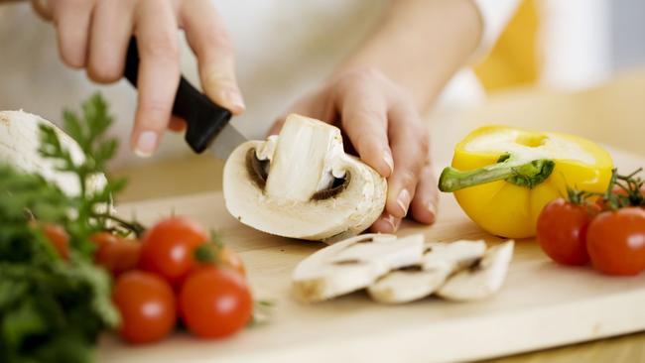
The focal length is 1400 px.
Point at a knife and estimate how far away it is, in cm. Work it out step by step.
Position in the image: (194, 113)
Opposite edges: (127, 52), (233, 149)
Size in the image = sqrt((233 - 127)^2 + (149 - 52)^2) = 144 px
Actual size: about 7.2 cm
Distance from the camera = focal length * actual size / size in the image = 1400 * 7.2 / 144 = 70.0 cm
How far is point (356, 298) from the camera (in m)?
0.58
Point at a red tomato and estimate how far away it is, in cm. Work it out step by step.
Position in the image: (144, 306)
Opposite edges: (134, 270), (154, 340)
Size in the image = sqrt((154 - 134)^2 + (340 - 270)^2) = 73 px
Actual size: about 2.8 cm
Distance from the camera = focal length * actual size / size in the image = 1400 * 2.8 / 73 = 53.7 cm
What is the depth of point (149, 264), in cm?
54.5
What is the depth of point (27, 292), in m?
0.52
